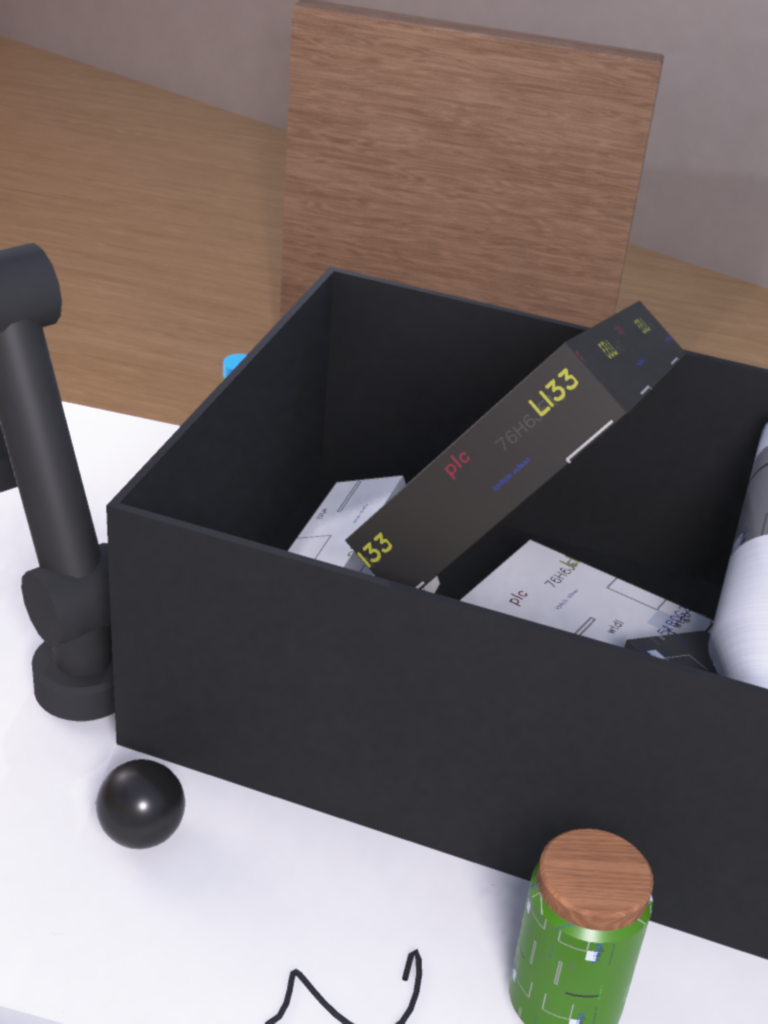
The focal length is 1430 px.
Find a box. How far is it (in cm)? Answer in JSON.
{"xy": [516, 447], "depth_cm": 90.1}
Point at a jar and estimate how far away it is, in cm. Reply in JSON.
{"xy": [581, 930], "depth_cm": 82.8}
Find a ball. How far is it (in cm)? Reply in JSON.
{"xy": [140, 804], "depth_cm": 95.5}
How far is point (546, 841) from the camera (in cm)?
96.8
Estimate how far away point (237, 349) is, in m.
3.356
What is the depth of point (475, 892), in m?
0.983
